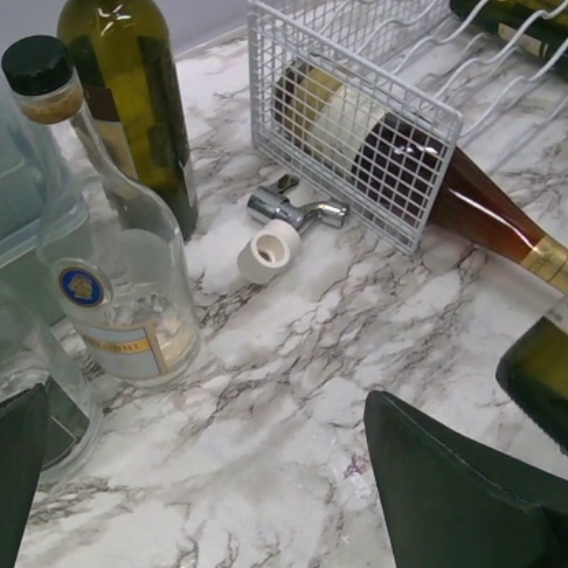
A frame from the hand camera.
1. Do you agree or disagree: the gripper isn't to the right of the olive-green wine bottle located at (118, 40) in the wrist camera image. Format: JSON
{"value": "disagree"}
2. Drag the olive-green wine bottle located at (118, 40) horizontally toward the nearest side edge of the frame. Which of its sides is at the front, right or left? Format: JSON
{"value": "left"}
